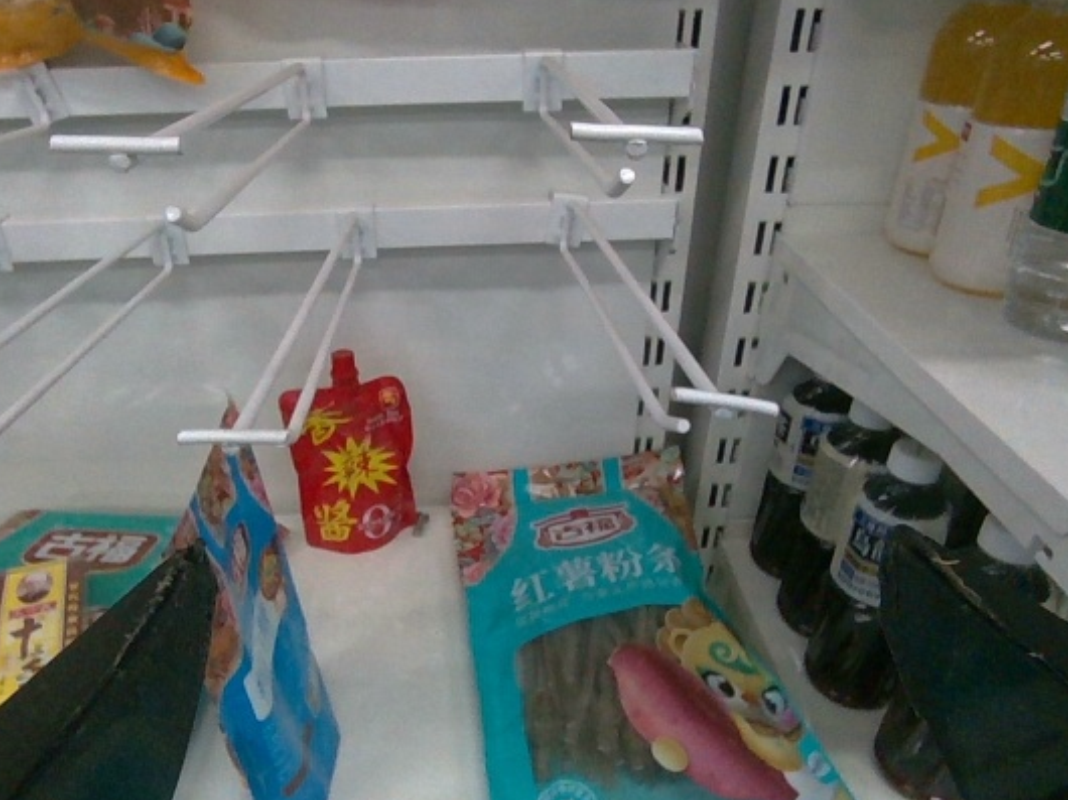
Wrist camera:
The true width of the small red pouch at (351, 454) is 9 centimetres.
